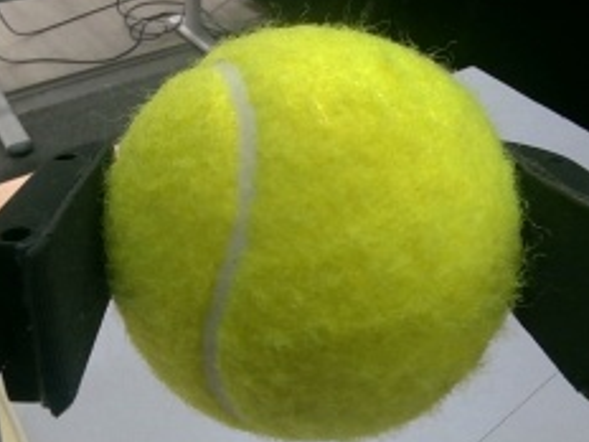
the yellow-green tennis ball span across ... 7 cm
